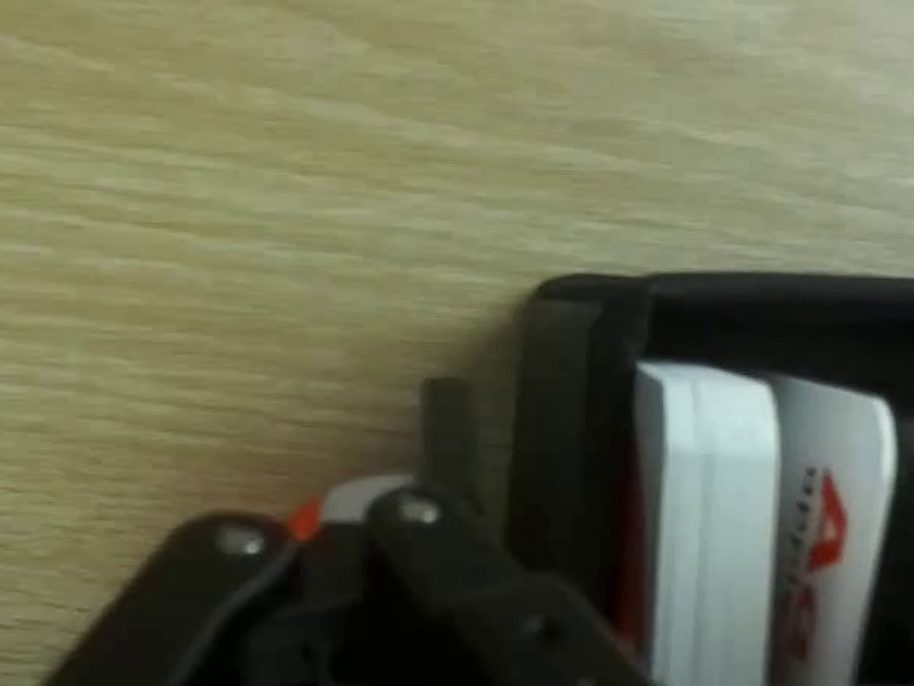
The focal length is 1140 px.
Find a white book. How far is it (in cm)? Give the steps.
Location: (705, 411)
Edges: (642, 527), (776, 527)
Apparent span = 776 - 642 = 134 px
Physical span: about 1.8 cm
Depth = focal length * physical span / apparent span = 1140 * 1.8 / 134 = 15.3 cm
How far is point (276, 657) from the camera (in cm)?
11.3
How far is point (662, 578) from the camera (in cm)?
15.5
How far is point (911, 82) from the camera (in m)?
0.23
